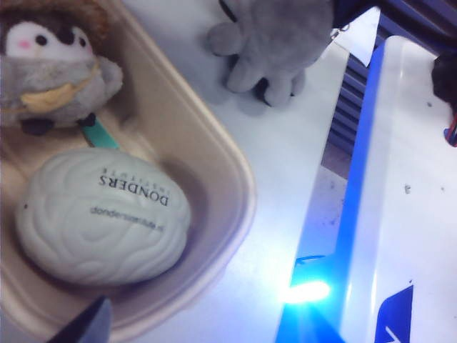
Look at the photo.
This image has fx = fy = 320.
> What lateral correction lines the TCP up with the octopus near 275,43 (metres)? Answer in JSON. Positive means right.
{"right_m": 0.033}
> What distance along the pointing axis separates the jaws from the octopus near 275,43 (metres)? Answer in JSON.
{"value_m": 0.155}
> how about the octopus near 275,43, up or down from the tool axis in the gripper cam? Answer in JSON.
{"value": "up"}
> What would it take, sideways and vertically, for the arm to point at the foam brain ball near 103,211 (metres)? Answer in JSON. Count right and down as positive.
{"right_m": -0.042, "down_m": -0.004}
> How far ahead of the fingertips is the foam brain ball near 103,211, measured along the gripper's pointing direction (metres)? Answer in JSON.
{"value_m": 0.039}
